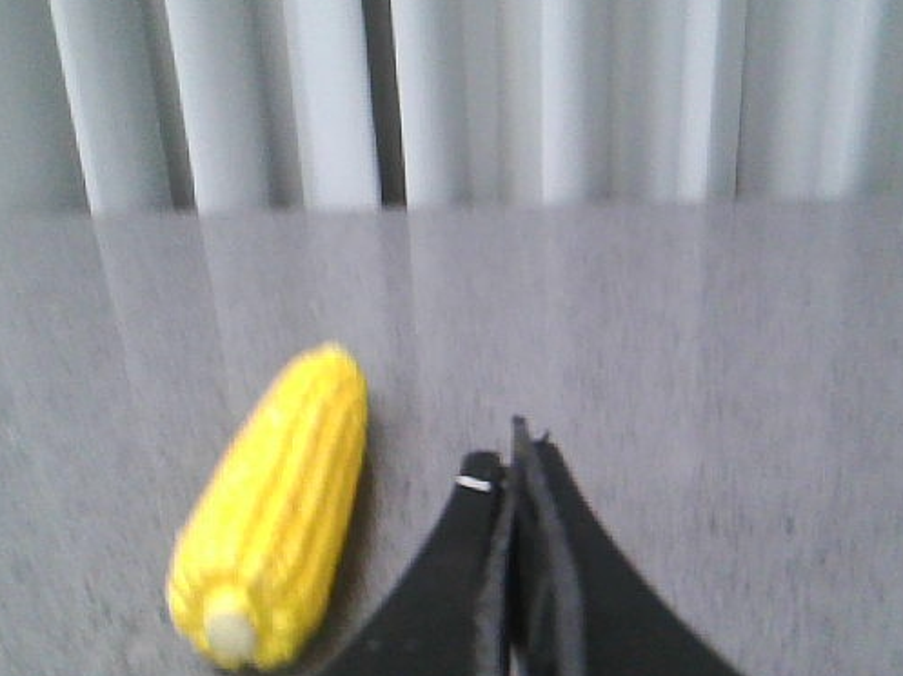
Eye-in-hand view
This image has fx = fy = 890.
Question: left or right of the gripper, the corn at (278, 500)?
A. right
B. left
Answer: B

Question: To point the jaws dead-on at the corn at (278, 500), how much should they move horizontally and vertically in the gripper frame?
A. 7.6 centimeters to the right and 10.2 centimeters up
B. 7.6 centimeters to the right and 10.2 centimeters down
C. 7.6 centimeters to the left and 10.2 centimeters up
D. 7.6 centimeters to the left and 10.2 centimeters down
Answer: D

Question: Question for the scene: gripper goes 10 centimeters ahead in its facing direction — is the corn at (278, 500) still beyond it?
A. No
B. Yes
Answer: B

